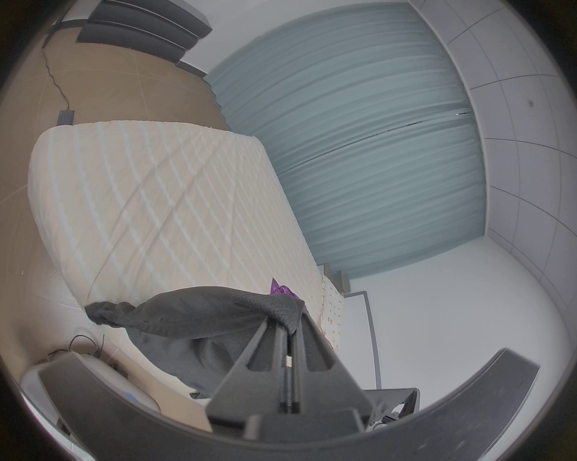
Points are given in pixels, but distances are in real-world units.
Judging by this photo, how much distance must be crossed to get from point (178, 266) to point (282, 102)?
5.801 feet

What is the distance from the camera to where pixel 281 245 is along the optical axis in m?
1.065

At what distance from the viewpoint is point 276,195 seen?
125.3 cm

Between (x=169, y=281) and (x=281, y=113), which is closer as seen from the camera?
(x=169, y=281)

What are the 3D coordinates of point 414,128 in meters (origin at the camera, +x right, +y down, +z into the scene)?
(1.305, -1.046, 1.148)

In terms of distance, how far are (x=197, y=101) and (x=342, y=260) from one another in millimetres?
2553

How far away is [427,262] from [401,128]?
65.77 inches

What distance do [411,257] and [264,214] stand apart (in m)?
2.023

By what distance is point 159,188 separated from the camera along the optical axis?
0.383 m

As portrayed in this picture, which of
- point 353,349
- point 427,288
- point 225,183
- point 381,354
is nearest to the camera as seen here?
point 225,183

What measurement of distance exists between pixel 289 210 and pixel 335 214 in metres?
0.624

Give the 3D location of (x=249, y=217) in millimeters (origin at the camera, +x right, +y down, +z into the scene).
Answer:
(-198, -66, 807)

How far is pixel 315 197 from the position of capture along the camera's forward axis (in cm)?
172.9

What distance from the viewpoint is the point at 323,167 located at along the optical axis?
1.567 metres

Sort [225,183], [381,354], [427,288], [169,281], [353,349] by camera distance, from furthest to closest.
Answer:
[427,288]
[353,349]
[381,354]
[225,183]
[169,281]

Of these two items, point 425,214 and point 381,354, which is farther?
point 425,214

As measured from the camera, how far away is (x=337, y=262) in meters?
2.059

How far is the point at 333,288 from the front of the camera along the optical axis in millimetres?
1671

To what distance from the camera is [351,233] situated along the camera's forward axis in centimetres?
181.6

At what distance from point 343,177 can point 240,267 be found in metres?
1.416

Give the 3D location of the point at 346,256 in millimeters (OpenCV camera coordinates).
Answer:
(771, 347, 1976)

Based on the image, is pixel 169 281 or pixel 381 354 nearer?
pixel 169 281

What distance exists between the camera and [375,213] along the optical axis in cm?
164.0
